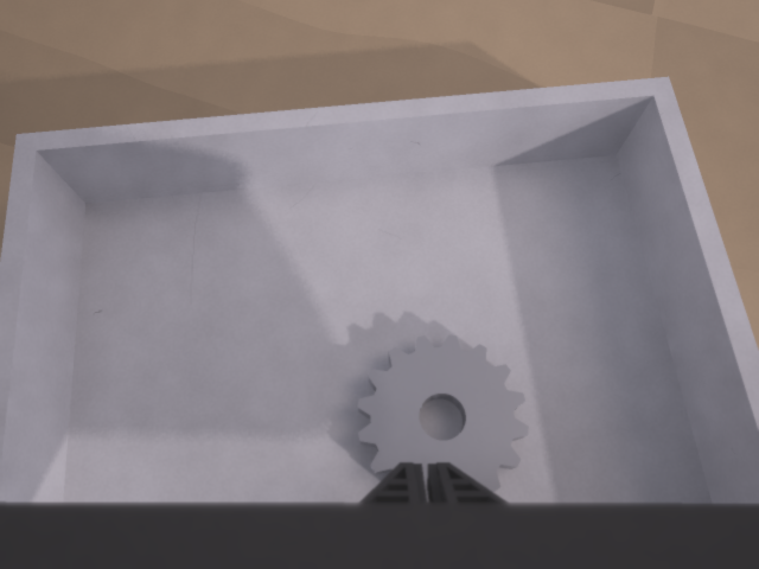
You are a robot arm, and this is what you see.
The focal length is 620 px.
In the end effector's own frame, reaching the tray near <349, 251> takes a move of 1.7 centimeters left, 3.2 centimeters up and 6.2 centimeters forward.
To line the gripper up with the gear near <455, 387> in its own frame, it must move 0.4 centimeters up.
In the left-right direction, the gear near <455, 387> is displaced from the claw by 1.0 centimeters right.
Depth aside, aligning with the point at <85, 273> needs a move of 9.0 centimeters left and 2.6 centimeters up.
